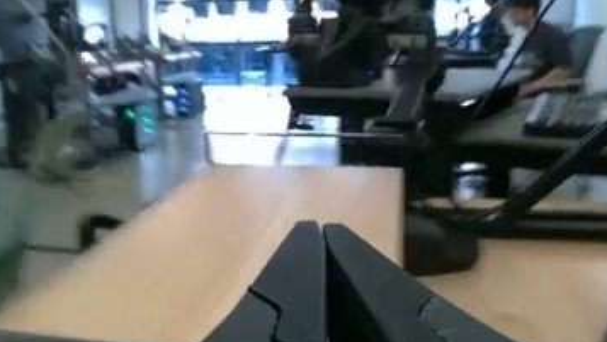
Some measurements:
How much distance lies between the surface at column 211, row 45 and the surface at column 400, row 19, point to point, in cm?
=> 381.8 cm
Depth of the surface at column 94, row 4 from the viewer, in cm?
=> 427.6 cm
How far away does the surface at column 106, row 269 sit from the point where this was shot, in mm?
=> 318 mm
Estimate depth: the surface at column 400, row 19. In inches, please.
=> 23.0 in
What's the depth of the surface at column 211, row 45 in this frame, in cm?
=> 422.0 cm
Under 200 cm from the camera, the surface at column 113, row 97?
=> no
